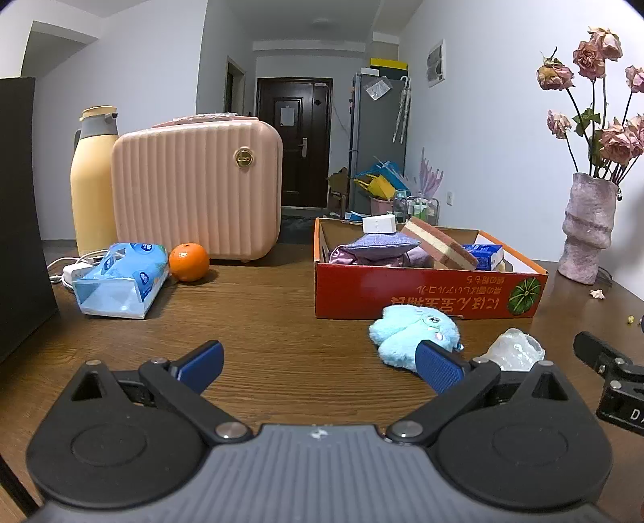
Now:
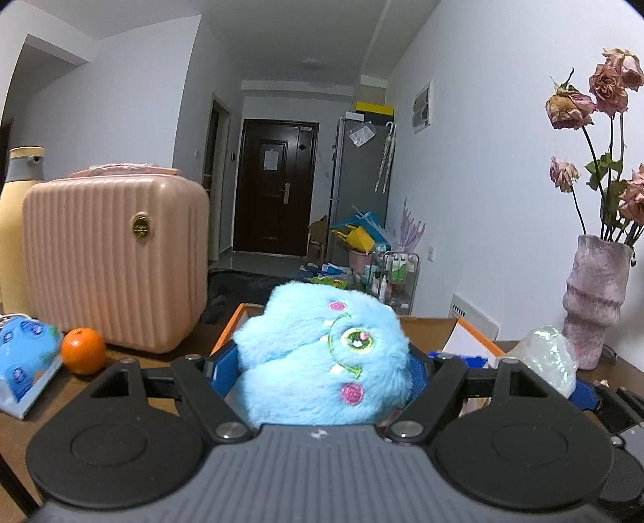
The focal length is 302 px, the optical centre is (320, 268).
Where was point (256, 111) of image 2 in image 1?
[270, 70]
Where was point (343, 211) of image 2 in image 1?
[363, 161]
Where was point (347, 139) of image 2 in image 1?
[364, 93]
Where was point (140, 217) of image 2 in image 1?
[243, 150]
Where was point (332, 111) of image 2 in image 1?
[346, 67]
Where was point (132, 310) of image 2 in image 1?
[232, 225]
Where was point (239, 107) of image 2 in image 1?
[252, 67]
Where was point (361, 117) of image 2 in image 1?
[376, 72]
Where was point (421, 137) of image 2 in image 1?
[435, 91]
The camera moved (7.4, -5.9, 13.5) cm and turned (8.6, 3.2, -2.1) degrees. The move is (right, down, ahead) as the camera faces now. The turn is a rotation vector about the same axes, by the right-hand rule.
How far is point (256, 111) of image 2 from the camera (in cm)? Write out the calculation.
Same point in image 1: (270, 70)
Lens distortion: too large to triangulate
Estimated depth ≈ 423.2 cm
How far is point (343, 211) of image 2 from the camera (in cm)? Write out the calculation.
Same point in image 1: (363, 161)
Lens distortion: small
Corrected for the turn = (363, 161) rotated by (-8.6, -3.2, 2.1) degrees = (347, 212)
Shift in x = 347 - 343 = 4 px, too small to triangulate
Estimated depth ≈ 292.2 cm
